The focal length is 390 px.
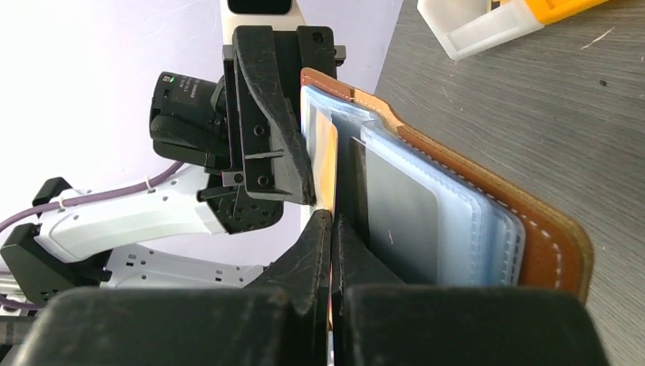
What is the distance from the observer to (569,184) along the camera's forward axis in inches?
10.56

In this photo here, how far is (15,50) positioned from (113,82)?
0.484 ft

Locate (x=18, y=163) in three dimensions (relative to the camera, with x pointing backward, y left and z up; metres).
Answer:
(-0.727, 0.546, 0.036)

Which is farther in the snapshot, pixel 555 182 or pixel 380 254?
pixel 555 182

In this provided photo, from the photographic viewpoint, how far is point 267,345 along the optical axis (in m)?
0.035

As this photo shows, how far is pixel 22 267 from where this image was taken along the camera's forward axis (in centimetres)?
39.6

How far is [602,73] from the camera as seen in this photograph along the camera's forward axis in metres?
0.256

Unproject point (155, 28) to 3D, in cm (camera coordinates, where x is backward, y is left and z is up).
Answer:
(-66.5, 28.1, 26.0)

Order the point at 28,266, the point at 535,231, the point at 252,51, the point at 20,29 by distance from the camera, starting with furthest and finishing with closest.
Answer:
the point at 20,29 → the point at 28,266 → the point at 252,51 → the point at 535,231

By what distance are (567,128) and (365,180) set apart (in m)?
0.232

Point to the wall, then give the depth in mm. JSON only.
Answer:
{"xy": [63, 36], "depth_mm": 653}

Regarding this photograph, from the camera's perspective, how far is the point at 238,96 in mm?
234

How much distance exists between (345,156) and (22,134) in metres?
0.790

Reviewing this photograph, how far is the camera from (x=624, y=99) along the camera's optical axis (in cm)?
23.8

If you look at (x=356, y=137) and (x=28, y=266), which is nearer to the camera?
(x=356, y=137)

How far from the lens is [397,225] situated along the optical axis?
10.4 centimetres

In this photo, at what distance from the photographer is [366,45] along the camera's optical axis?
72.4 centimetres

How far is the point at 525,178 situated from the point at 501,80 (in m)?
0.105
